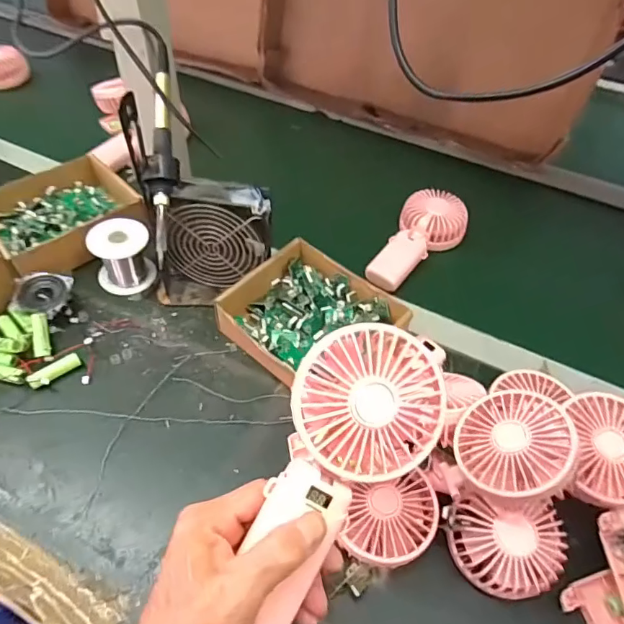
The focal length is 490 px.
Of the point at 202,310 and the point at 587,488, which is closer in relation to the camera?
the point at 587,488

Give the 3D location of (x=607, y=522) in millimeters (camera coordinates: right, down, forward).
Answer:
(233, 166, 383)

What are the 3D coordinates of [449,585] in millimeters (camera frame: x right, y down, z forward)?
(113, 224, 399)

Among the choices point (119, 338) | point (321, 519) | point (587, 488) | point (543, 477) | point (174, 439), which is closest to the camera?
point (321, 519)

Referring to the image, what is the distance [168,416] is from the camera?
1.562 ft

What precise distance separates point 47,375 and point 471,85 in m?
0.796

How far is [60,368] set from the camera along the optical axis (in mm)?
492

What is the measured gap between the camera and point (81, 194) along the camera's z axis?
632 millimetres

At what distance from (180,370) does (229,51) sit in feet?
1.954

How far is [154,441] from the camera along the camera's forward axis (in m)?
0.461

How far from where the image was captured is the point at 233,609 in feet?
0.773

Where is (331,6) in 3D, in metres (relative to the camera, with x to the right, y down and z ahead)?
(0.033, -0.513, 0.818)

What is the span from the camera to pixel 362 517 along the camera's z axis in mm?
386

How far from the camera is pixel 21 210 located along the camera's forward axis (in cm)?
60.5

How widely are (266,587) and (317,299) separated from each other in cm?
35.0

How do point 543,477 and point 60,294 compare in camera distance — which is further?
point 60,294

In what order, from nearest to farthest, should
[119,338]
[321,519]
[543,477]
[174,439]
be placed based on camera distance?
[321,519] → [543,477] → [174,439] → [119,338]

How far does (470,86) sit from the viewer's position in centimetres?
85.0

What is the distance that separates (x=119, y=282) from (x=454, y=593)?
46.8 cm

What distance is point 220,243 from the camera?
20.88 inches

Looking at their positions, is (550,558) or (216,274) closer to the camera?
(550,558)

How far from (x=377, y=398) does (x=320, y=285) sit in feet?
0.961

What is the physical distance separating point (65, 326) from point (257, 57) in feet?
1.891
